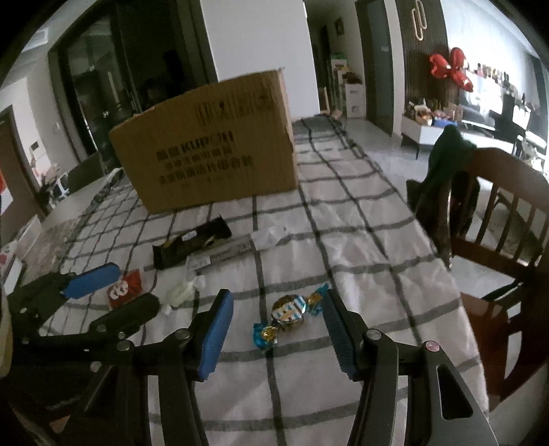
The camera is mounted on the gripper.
Point <324, 336> is at a depth of five inches.
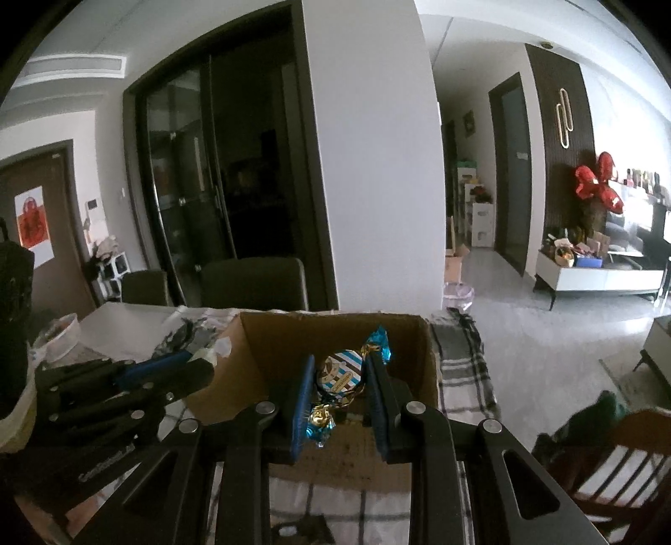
Point <209, 242> is at a depth of sixty-four inches.
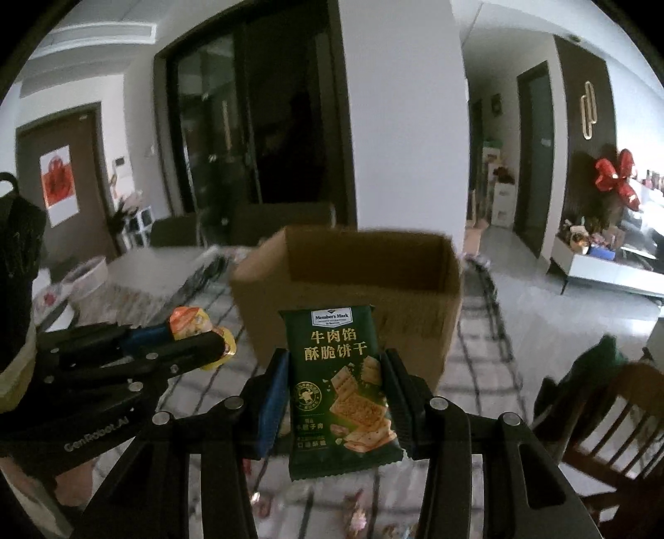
Point <254, 161> is at a depth of fifty-eight inches.
